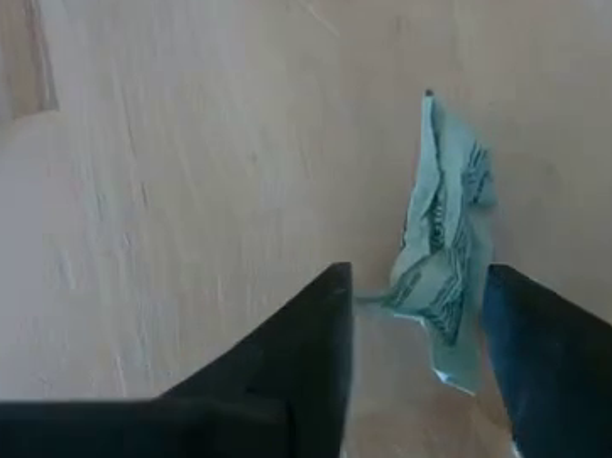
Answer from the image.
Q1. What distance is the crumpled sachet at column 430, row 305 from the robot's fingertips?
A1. 0.7 centimetres from the fingertips.

